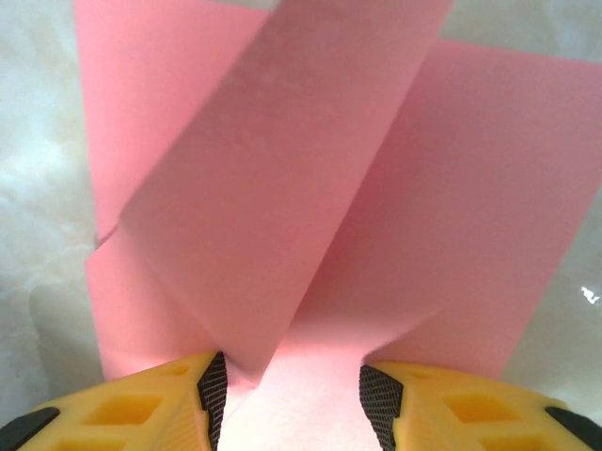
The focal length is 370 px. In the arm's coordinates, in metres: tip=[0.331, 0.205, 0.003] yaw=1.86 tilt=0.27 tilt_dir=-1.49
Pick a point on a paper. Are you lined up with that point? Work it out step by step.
Paper: pixel (420, 258)
Spot straight below the gripper: (303, 369)
Gap right in the picture ≈ 0.024 m
Gap up in the picture ≈ 0.038 m
Picture right, in the arm's axes = (cos(yaw), sin(yaw)) = (cos(1.86), sin(1.86)) = (-0.285, 0.958)
Picture up, in the arm's axes = (-sin(yaw), cos(yaw)) = (-0.958, -0.285)
Move = gap right × picture right + gap up × picture up = 0.024 × (-0.285, 0.958) + 0.038 × (-0.958, -0.285) = (-0.043, 0.012) m
Goal = tip + move = (0.331, 0.205) + (-0.043, 0.012) = (0.288, 0.217) m
Length of the move = √((-0.043)² + 0.012²) = 0.045 m
Lined up (within 0.02 m)? 0.045 ≥ 0.02, so no
